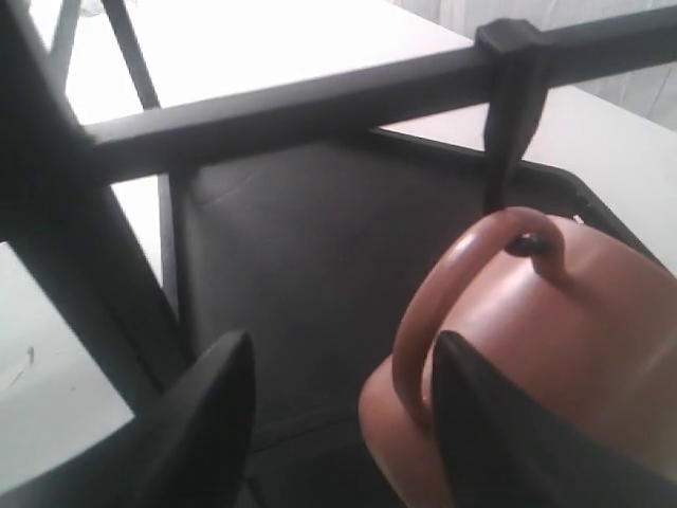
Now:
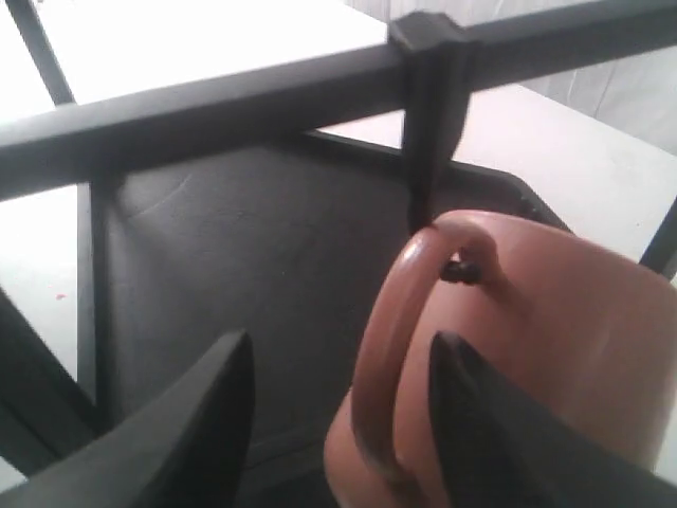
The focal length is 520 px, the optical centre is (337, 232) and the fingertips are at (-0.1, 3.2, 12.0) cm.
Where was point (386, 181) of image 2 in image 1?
[441, 175]
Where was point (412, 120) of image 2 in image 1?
[494, 112]
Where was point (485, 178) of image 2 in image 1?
[543, 174]
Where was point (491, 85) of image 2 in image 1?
[566, 82]
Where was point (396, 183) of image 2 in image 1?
[453, 178]
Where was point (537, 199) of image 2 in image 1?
[592, 195]
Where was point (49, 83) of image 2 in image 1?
[139, 88]
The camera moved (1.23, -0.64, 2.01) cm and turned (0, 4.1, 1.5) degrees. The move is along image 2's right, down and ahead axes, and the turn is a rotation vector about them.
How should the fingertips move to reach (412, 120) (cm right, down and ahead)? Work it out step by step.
In image 1: (494, 112)
Lens distortion: small
With the camera's turn undone = (494, 112) rotated by (0, -4.1, -1.5) degrees = (451, 111)
Disparity in x = 451 - 412 = 39 px
Pixels from centre = 451 - 337 = 114 px
Depth = (focal length × move right - pixels from centre × move ahead) / disparity = (520 × 1.23 - 114 × 2.01) / 39 = (639.6 - 229.14) / 39 = 410.46 / 39 = 10.5 cm
Right of the camera = (x - centre x) × depth / focal length = (412 - 337) × 10.5 / 520 = 1.5 cm
Down from the camera = (y - centre y) × depth / focal length = (120 - 232) × 10.5 / 520 = -2.3 cm
From the fingertips = (right, down, depth) - fingertips = (1.5, -2.3, 10.5) - (-0.1, 3.2, 12.0) = (1.6, -5.5, -1.5) cm
Is that point where the fingertips would close? no
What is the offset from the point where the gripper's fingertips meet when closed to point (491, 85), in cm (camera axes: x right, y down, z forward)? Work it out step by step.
In image 1: (566, 82)
Lens distortion: small
With the camera's turn undone = (566, 82) rotated by (0, -4.1, -1.5) degrees = (519, 81)
Disparity in x = 519 - 491 = 28 px
Pixels from centre = 519 - 337 = 182 px
Depth = (focal length × move right - pixels from centre × move ahead) / disparity = (520 × 1.23 - 182 × 2.01) / 28 = (639.6 - 365.82) / 28 = 273.78 / 28 = 9.8 cm
Right of the camera = (x - centre x) × depth / focal length = (491 - 337) × 9.8 / 520 = 2.9 cm
Down from the camera = (y - centre y) × depth / focal length = (85 - 232) × 9.8 / 520 = -2.8 cm
From the fingertips = (right, down, depth) - fingertips = (2.9, -2.8, 9.8) - (-0.1, 3.2, 12.0) = (3.0, -6.0, -2.2) cm
Is that point where the fingertips would close? no
